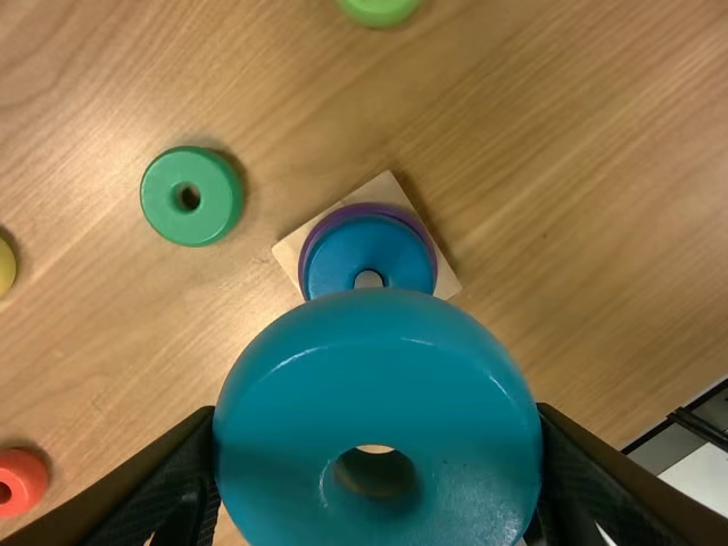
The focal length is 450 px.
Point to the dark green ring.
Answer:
[191,197]

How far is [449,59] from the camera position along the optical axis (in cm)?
26.1

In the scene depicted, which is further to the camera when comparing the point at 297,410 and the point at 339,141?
the point at 339,141

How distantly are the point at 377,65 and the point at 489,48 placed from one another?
0.07 m

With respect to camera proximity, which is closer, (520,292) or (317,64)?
(317,64)

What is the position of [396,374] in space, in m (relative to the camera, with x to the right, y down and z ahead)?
(0.005, 0.017, 0.073)

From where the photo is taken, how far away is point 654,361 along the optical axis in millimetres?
300

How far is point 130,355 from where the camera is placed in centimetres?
29.2

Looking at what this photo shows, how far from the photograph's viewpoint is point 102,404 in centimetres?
29.9

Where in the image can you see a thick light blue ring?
(375, 377)

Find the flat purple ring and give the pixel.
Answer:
(362, 209)

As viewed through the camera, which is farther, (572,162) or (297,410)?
(572,162)

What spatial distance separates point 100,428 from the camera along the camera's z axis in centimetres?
30.2

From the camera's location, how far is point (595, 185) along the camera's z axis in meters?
0.28

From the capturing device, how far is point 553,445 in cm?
6.8

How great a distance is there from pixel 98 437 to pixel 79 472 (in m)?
0.03

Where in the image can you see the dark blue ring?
(342,249)

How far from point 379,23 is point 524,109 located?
0.326ft

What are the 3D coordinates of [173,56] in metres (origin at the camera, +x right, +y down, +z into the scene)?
(-0.113, -0.125, 0.257)

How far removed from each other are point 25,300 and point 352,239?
0.739ft

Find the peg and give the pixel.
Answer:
(370, 279)

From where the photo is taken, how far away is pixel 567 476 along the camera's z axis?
63mm
